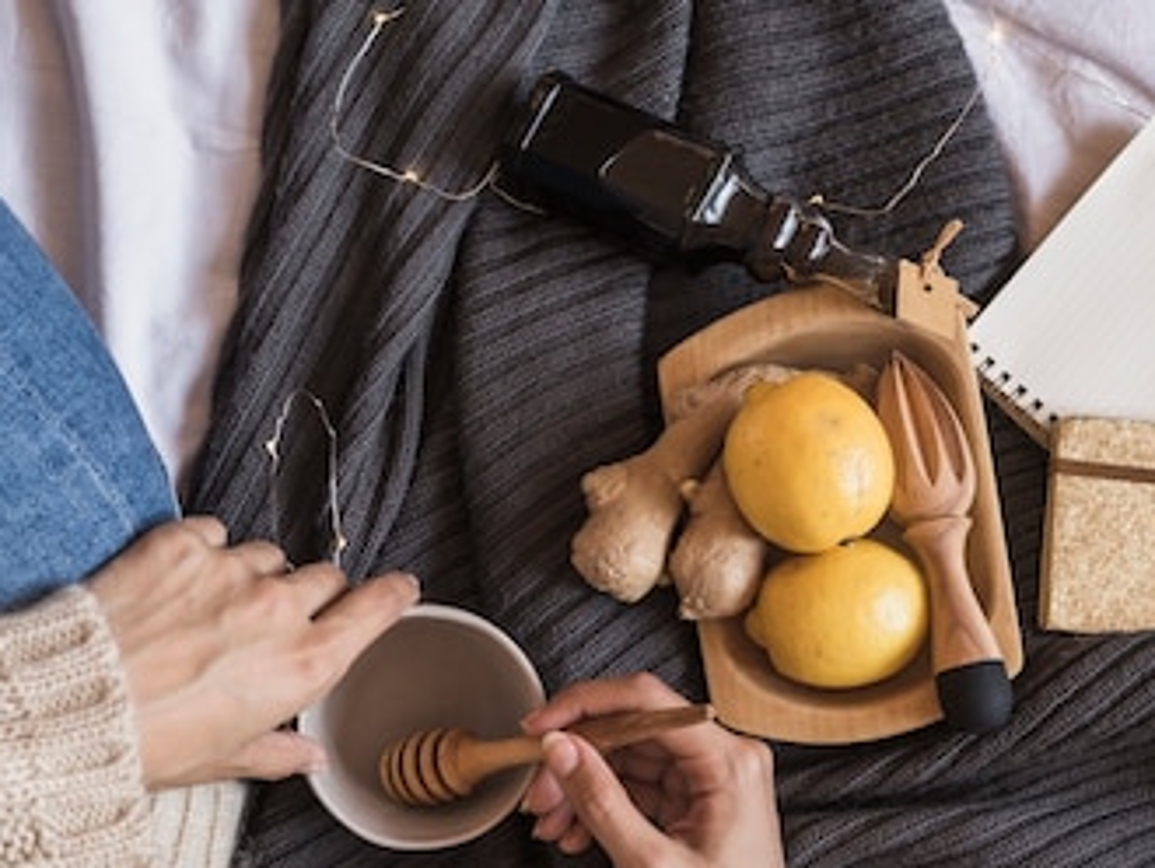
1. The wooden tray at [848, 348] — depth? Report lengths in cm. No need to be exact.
110 centimeters.
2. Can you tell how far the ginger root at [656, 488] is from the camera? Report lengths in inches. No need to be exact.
43 inches.
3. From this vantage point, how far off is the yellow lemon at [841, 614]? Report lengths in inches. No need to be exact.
41 inches.
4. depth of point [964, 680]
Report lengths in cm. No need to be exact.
105 centimeters.
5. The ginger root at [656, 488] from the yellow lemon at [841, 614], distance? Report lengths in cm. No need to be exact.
9 centimeters.
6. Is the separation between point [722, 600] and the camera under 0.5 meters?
Nope.
